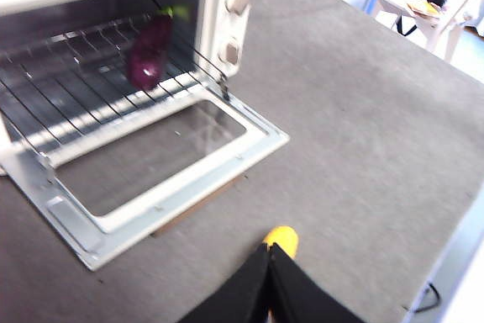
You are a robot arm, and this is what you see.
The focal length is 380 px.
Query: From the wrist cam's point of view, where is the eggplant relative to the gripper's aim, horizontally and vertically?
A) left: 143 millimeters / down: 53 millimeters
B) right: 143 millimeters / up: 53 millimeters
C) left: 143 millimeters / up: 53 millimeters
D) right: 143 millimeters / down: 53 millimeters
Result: C) left: 143 millimeters / up: 53 millimeters
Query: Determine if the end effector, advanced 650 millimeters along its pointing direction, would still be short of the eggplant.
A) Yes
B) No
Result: B) No
